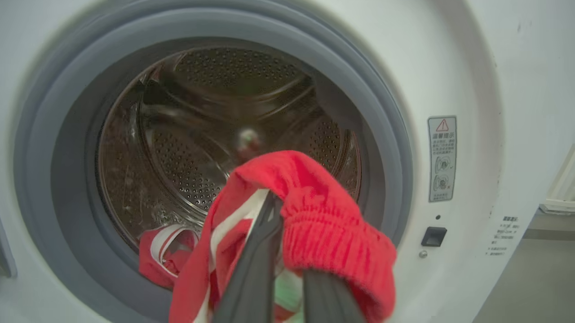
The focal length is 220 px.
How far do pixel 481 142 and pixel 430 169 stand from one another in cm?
4.8

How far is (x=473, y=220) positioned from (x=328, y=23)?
0.229 metres

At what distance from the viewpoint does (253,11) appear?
0.141 meters

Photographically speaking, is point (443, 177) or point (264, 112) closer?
point (443, 177)

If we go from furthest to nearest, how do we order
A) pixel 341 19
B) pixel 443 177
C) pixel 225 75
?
pixel 225 75 → pixel 443 177 → pixel 341 19

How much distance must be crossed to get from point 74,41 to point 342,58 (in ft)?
0.598

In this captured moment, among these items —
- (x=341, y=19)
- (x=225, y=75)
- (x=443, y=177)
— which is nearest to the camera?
(x=341, y=19)

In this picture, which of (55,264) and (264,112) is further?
(264,112)

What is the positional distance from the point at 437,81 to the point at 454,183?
101 millimetres

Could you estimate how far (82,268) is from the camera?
0.196 metres

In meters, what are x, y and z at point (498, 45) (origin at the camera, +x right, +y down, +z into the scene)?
(0.153, -0.095, 0.150)

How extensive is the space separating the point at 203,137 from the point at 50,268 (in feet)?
1.245

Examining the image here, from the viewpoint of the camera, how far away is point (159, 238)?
299 millimetres

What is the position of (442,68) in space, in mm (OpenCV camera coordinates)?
(122, -84, 168)

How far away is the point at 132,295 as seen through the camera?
0.231m

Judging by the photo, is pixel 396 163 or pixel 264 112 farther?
pixel 264 112

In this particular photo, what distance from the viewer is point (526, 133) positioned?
178mm

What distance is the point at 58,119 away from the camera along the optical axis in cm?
14.9

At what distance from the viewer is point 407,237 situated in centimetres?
22.6

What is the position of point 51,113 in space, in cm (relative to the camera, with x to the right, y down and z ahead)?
(-17.0, -4.4, 14.7)

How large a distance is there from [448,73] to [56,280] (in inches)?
15.40

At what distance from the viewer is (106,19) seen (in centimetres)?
13.3

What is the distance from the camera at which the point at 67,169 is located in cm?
18.0
